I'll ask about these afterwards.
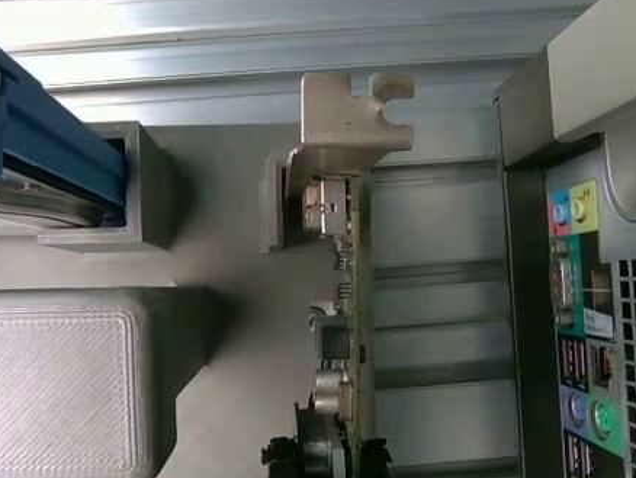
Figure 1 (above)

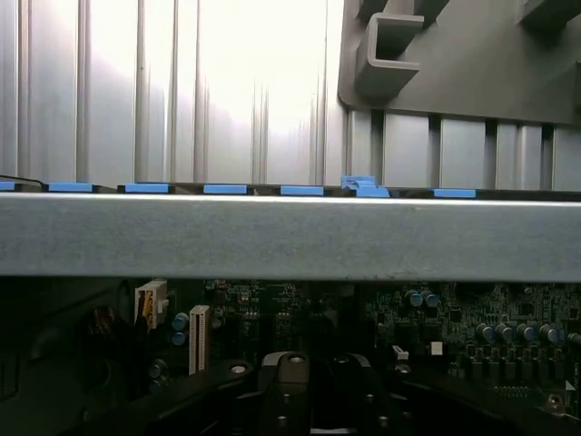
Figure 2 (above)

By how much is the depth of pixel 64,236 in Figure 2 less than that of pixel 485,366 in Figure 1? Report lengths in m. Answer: 0.15
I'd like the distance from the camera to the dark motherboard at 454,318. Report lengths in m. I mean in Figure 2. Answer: 0.22
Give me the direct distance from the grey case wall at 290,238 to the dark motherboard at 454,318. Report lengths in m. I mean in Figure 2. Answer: 0.19
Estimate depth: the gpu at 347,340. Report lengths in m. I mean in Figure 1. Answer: 0.15
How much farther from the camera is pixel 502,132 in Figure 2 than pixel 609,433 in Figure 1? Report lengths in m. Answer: 0.06
